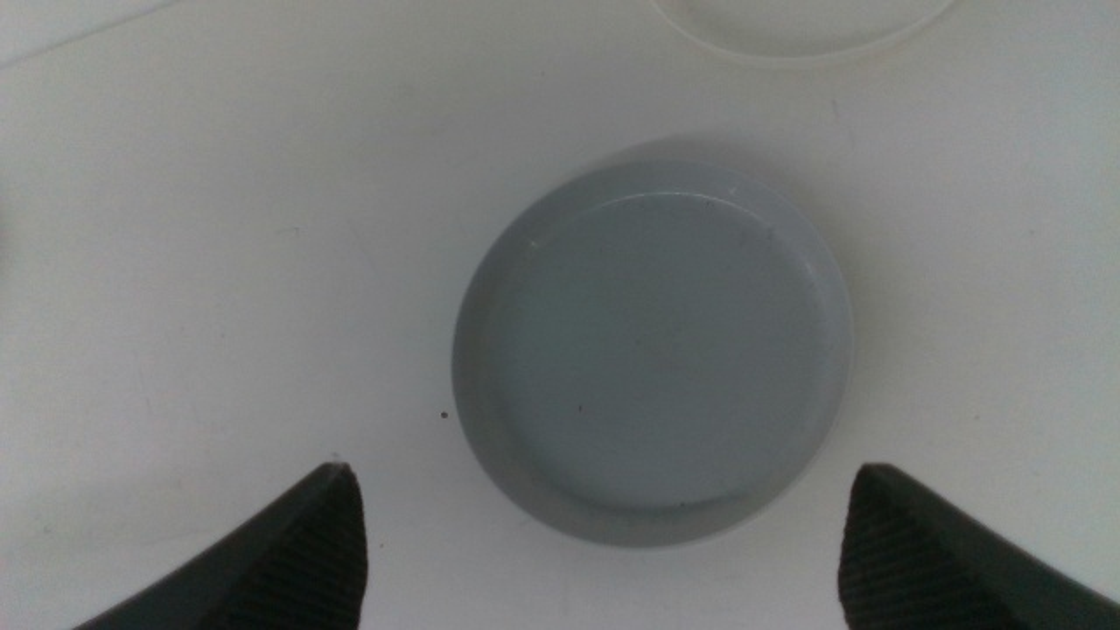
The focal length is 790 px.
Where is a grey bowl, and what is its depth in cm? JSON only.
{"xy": [651, 364], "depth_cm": 37.7}
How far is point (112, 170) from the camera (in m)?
0.519
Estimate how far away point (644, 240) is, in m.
0.399
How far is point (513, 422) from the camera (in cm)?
38.6
